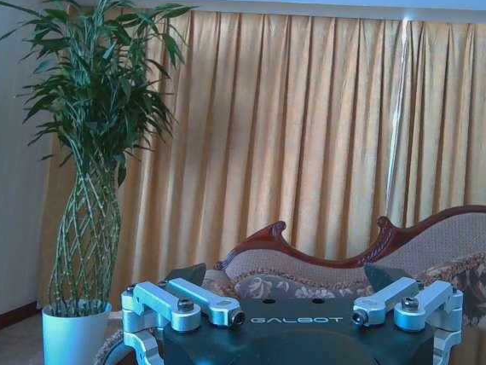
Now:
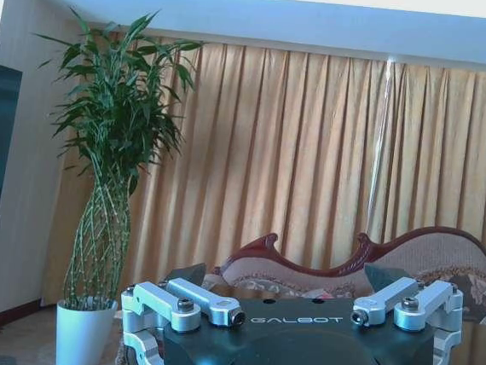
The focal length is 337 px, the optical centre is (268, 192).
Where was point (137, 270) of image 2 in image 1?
[136, 269]
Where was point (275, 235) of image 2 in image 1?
[283, 224]
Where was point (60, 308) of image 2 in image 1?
[44, 314]
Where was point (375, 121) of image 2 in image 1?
[391, 90]
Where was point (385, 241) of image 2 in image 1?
[408, 225]
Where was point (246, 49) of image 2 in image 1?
[242, 16]
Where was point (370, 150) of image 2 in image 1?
[387, 123]
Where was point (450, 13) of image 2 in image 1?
out of view
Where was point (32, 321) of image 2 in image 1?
[26, 327]
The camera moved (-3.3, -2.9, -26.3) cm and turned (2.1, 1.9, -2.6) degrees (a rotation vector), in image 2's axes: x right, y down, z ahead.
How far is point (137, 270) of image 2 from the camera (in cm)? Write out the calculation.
In image 1: (136, 269)
Lens distortion: small
Without the rotation = (136, 269) rotated by (-2.1, -1.9, 2.6) degrees = (118, 277)
Disparity in x = 118 − 137 = -19 px
Pixels from centre = 118 − 268 = -150 px
Depth = (focal length × move right − pixels from centre × move ahead) / disparity = (337 × (-3.3) − (-150) × (-26.3)) / (-19) = (-1112.1 − 3945) / (-19) = -5057.1 / (-19) = 266.2 cm
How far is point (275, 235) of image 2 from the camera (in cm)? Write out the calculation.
In image 1: (283, 224)
Lens distortion: small
Without the rotation = (283, 224) rotated by (-2.1, -1.9, 2.6) degrees = (270, 237)
Disparity in x = 270 − 275 = -5 px, too small to triangulate
Estimated depth ≈ 210.8 cm
